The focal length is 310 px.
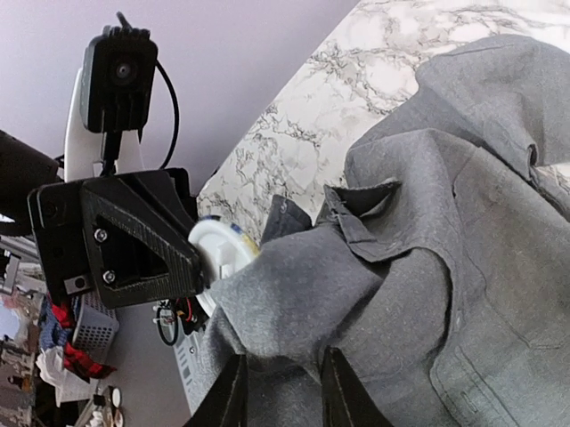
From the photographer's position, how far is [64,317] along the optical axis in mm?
503

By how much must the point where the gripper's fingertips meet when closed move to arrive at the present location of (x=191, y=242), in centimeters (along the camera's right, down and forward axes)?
(-3.2, -4.1, 1.2)

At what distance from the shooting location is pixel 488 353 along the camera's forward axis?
0.154 m

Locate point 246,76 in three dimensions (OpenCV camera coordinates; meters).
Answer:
(-0.060, -0.257, 0.545)

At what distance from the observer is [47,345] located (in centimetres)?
54.0

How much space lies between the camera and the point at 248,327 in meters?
0.089

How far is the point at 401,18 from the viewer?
365 mm

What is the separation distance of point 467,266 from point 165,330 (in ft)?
1.478

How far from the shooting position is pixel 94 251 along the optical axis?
5.10 inches

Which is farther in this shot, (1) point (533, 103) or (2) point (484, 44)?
(2) point (484, 44)

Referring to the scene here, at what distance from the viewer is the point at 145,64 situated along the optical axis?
0.441ft

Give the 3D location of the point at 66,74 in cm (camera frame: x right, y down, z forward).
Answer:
(-36.4, -23.5, 40.5)

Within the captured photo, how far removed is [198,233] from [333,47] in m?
0.462

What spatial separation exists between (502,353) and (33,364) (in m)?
3.311

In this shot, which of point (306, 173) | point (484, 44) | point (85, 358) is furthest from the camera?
point (85, 358)

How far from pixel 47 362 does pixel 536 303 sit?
2.723 ft

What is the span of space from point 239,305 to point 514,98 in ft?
0.785

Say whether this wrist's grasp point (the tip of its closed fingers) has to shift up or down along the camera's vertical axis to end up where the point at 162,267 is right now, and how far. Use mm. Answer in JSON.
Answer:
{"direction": "up", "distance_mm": 22}

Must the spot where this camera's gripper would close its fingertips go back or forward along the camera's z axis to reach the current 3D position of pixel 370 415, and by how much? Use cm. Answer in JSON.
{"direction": "back", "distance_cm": 3.5}

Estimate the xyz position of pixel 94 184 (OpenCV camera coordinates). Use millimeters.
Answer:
(-86, -12, 127)

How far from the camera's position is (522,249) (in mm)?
163

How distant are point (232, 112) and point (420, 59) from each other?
369 millimetres

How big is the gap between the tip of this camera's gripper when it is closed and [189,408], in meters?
0.358

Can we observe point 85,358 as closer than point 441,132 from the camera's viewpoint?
No

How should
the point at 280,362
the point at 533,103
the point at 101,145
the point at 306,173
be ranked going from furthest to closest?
1. the point at 306,173
2. the point at 533,103
3. the point at 101,145
4. the point at 280,362

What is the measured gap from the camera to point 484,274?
0.585 feet

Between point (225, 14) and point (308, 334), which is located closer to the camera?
point (308, 334)
